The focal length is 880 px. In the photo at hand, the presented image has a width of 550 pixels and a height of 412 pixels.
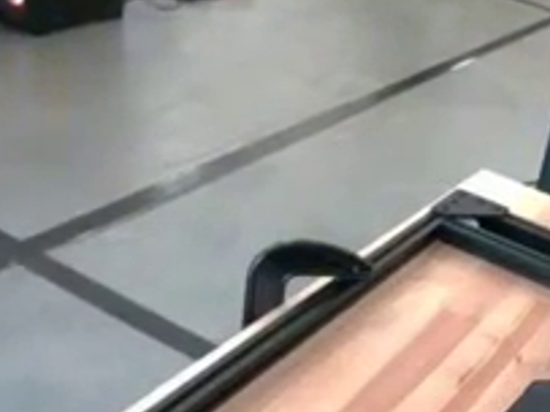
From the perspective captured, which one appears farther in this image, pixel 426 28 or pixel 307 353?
pixel 426 28

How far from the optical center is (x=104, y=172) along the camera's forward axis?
2796 mm

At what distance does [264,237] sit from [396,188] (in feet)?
1.813

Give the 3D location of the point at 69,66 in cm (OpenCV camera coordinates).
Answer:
(-69.7, -48.7, 347.5)

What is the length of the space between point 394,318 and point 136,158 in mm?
2223

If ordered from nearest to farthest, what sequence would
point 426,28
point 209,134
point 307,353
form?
point 307,353
point 209,134
point 426,28

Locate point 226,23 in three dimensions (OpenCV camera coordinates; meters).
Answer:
(-0.182, -0.788, 4.081)

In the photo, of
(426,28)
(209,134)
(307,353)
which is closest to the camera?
(307,353)

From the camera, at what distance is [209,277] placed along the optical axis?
2336 millimetres

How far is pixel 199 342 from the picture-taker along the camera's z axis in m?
2.098

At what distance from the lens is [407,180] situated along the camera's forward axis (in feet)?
9.554

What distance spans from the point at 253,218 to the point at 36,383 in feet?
2.835

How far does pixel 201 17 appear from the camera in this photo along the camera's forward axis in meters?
4.080

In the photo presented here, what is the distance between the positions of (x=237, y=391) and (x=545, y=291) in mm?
313

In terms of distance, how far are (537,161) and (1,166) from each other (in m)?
1.736

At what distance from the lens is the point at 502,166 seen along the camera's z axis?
307.3cm

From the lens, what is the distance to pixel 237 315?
2197 millimetres

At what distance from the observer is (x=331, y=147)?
10.146ft

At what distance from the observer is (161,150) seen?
2961mm

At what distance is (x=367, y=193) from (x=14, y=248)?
1015 mm

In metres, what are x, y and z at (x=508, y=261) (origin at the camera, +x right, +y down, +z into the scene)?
(0.220, 0.052, 0.814)

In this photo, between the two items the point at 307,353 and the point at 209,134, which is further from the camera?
the point at 209,134
